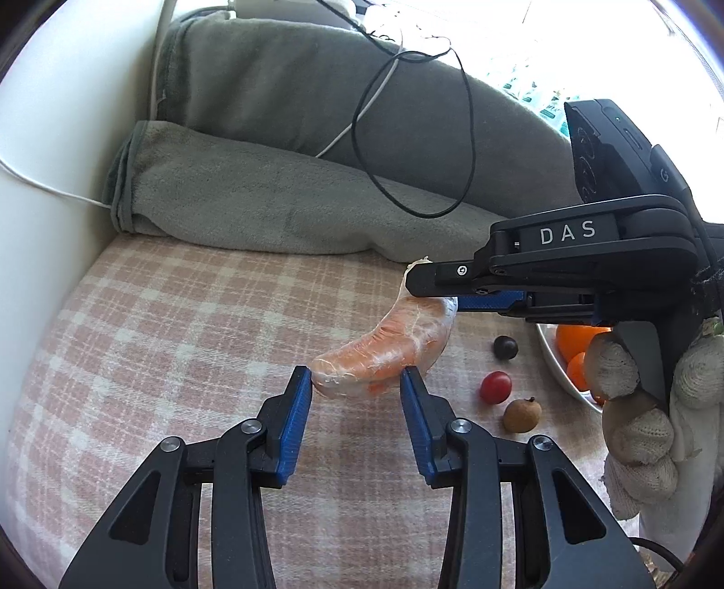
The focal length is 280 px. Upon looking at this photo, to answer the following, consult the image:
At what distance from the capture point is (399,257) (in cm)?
26.2

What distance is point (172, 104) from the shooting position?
0.17 metres

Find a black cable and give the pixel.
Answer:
(466, 149)

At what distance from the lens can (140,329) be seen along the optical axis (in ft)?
0.47

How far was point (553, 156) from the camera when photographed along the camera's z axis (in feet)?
0.75

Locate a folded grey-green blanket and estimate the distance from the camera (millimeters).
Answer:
(271, 204), 219 millimeters

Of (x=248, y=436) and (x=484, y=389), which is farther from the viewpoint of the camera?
(x=484, y=389)

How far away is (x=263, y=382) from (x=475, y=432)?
12.3 cm

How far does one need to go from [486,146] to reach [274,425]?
28.5 cm

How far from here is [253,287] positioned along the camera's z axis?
19.9 cm

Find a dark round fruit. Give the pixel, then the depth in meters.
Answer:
(505, 347), 0.219 meters

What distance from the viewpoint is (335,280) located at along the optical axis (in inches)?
9.12

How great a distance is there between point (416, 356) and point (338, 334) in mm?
77

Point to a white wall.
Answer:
(45, 177)

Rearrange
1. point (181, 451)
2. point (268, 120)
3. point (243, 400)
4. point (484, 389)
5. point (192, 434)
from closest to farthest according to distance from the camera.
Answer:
point (181, 451)
point (192, 434)
point (243, 400)
point (484, 389)
point (268, 120)

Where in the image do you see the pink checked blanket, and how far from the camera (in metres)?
(180,345), 0.149 metres

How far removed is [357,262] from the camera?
25.6 cm

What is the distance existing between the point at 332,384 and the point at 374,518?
0.271ft

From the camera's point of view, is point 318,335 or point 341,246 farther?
point 341,246

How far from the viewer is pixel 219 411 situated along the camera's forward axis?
0.13 metres

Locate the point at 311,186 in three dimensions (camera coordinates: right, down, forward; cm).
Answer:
(-4.3, -9.2, 22.4)

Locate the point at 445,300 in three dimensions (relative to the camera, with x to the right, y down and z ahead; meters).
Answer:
(0.048, 0.003, 0.155)
